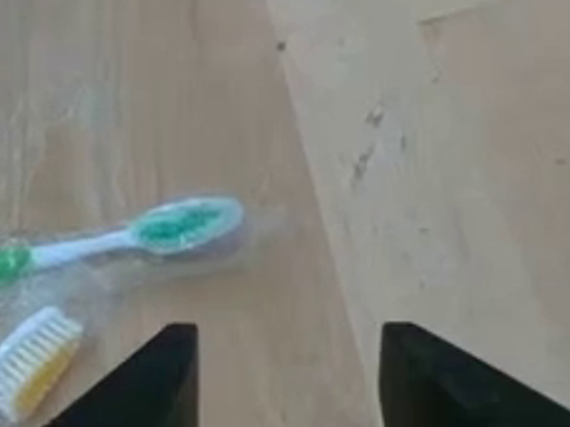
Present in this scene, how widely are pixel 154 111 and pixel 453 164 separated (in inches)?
4.00

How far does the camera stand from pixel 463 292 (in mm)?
211

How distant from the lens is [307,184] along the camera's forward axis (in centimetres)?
24.2

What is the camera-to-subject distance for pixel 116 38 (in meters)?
0.302

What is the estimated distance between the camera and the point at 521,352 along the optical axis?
19.9 centimetres

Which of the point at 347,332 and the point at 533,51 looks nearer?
the point at 347,332

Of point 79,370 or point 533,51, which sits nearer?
point 79,370

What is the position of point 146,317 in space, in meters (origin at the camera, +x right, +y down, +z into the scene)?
(-0.039, 0.029, 0.223)

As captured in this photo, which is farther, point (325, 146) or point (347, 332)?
point (325, 146)

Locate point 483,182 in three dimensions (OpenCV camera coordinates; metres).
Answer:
(0.054, -0.009, 0.232)

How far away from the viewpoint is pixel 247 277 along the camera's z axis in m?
0.226

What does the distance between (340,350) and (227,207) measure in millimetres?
52

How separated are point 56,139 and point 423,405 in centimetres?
21.3

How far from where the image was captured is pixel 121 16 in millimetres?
311

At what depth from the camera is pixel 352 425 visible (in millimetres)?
194

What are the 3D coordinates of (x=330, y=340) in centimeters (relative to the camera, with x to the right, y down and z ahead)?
(1.1, 3.2, 20.9)

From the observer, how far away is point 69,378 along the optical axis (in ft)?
0.705

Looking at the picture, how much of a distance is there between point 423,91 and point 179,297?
0.100 m

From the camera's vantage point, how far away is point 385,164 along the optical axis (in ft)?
0.793

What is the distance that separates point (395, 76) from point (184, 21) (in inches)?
3.44

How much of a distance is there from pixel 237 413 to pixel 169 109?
0.115 meters
